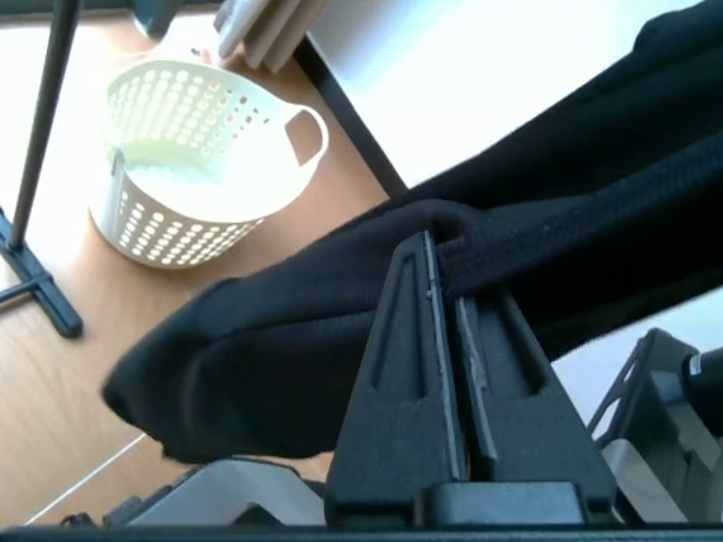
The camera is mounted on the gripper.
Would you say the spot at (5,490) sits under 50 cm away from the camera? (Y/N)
N

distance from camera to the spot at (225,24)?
148.9 cm

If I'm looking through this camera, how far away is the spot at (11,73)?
119.9 cm

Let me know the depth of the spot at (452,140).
162.4 cm

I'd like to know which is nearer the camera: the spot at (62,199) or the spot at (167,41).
The spot at (62,199)

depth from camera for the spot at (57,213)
111.8 cm

